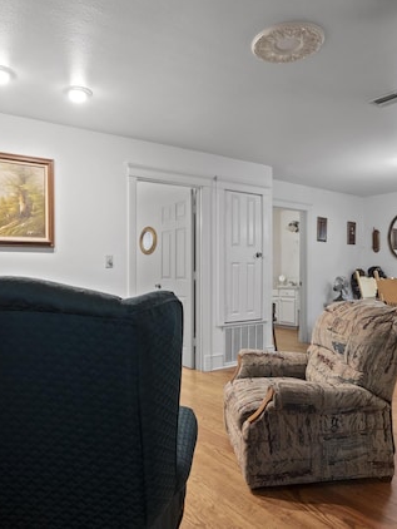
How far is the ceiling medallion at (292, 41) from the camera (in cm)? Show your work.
Endpoints: (250, 49), (325, 34)
Physical size ≈ 40.1 cm
Apparent size = √((325 − 250)² + (49 − 34)²) = 76 px
Focal length ≈ 380 px
Depth = focal length × physical size / apparent size = 380 × 40.1 / 76 = 200.5 cm
